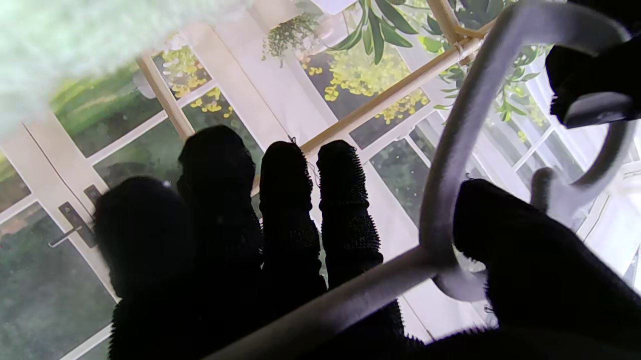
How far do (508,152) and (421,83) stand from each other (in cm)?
38.2

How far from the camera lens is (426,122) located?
0.482m

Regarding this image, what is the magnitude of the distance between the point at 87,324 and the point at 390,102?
1.651 feet

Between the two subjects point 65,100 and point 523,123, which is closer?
point 65,100

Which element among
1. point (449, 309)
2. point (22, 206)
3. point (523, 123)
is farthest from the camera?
point (523, 123)

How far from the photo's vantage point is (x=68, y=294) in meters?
0.384

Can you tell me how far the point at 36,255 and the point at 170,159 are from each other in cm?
22.5

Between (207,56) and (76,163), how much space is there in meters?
0.242

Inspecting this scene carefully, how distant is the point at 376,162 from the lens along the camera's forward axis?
45.0 cm

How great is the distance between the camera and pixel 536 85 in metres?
0.546

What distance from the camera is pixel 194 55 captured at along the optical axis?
1.352ft

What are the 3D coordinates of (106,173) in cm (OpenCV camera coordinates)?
(-28.9, -1.2, 38.8)

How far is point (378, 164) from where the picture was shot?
0.450m

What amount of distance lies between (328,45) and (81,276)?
0.513 metres

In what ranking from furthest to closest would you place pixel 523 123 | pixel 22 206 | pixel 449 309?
pixel 523 123, pixel 449 309, pixel 22 206

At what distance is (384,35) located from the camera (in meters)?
0.480

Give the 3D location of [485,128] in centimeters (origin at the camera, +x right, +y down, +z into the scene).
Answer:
(34.2, -10.3, 53.2)

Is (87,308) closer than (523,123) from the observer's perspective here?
Yes

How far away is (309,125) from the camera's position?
43.4 cm

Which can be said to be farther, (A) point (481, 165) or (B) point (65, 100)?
(A) point (481, 165)

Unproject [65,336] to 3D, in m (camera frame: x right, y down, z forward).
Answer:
(-0.350, 0.222, 0.384)

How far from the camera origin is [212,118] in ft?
1.333

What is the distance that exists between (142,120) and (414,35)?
0.477 metres
